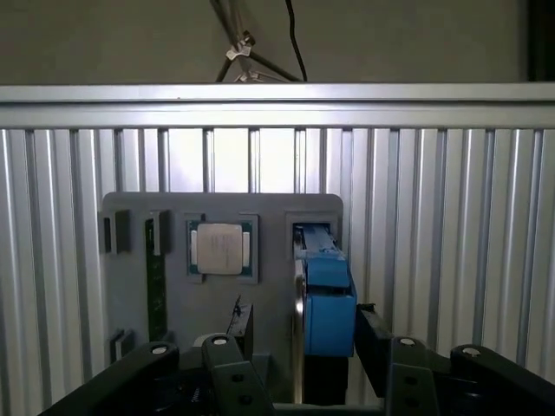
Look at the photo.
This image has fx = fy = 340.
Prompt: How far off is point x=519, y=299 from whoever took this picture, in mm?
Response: 296 millimeters

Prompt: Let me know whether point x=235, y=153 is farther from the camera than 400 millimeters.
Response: no

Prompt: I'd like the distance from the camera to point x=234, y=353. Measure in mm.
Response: 91 millimeters

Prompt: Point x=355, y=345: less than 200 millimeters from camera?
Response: yes

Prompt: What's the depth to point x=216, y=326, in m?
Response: 0.298 meters

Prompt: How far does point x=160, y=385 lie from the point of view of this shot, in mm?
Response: 89 millimeters

